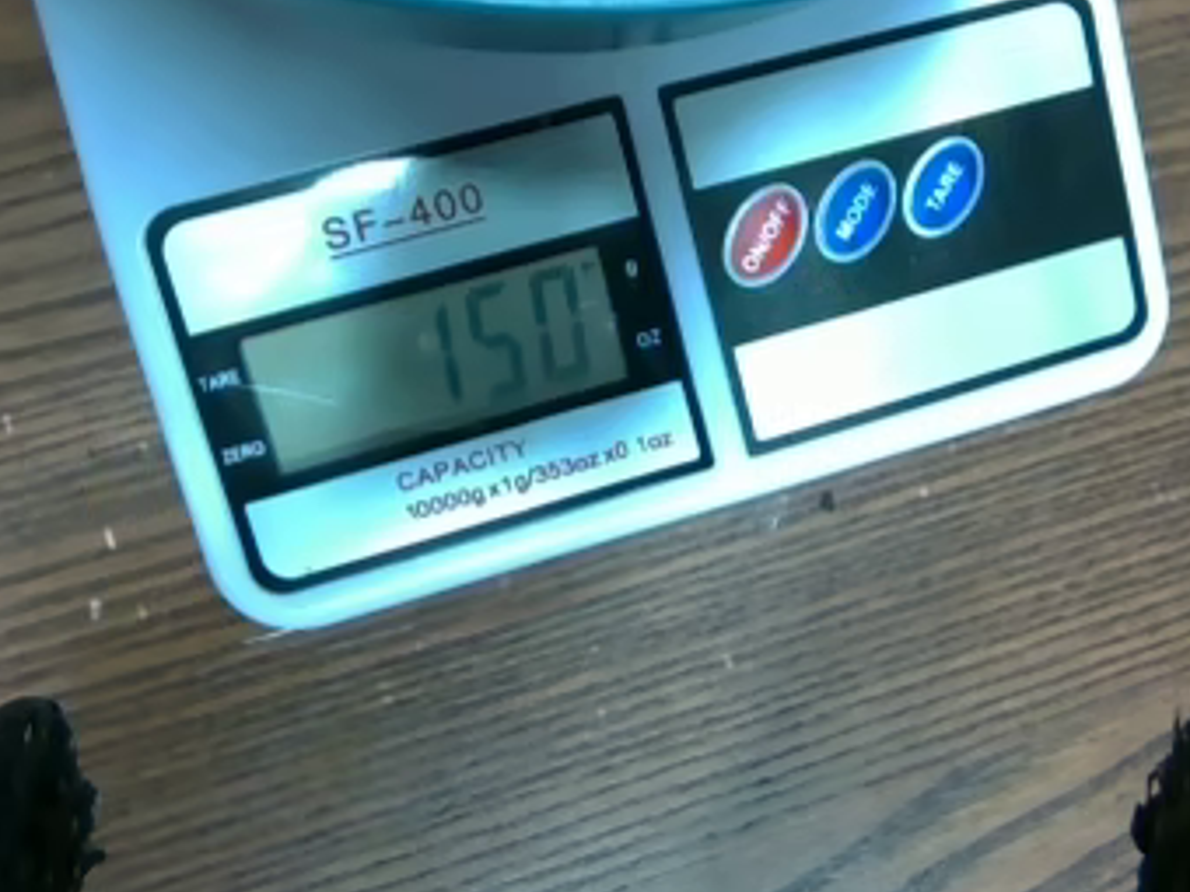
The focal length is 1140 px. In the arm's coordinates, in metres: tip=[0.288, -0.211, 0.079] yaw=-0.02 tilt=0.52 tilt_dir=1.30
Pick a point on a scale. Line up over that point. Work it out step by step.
Scale: at (551, 295)
Going straight down, the gripper lands at: (561, 601)
Offset right in the image ≈ -0.004 m
Offset up in the image ≈ 0.047 m
Image right, in the arm's axes = (cos(yaw), sin(yaw)) = (cos(-0.02), sin(-0.02)) = (1.000, -0.020)
Image up, in the arm's axes = (-sin(yaw), cos(yaw)) = (0.020, 1.000)
Move = offset right × image right + offset up × image up = -0.004 × (1.000, -0.020) + 0.047 × (0.020, 1.000) = (-0.003, 0.047) m
New position = tip + move = (0.288, -0.211) + (-0.003, 0.047) = (0.285, -0.164) m
Length of the move = √((-0.003)² + 0.047²) = 0.047 m
Lined up before moving (within 0.02 m)? 0.047 ≥ 0.02, so no
